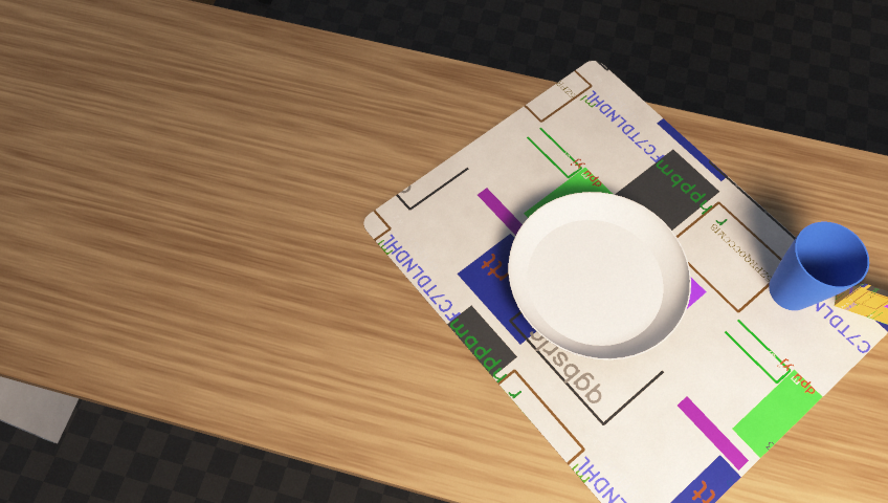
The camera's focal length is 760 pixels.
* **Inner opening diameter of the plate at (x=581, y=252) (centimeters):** 21.4
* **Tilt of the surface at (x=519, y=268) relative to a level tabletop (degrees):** 41
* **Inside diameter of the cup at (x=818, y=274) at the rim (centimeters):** 7.6
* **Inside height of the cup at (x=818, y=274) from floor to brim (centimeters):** 9.9
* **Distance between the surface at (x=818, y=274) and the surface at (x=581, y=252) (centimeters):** 28.1
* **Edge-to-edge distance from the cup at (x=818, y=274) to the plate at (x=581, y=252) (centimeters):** 9.9
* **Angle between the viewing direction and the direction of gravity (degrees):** 25
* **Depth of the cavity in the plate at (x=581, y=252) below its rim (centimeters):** 2.7
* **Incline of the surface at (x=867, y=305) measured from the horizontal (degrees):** 90
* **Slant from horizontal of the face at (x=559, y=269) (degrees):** 0
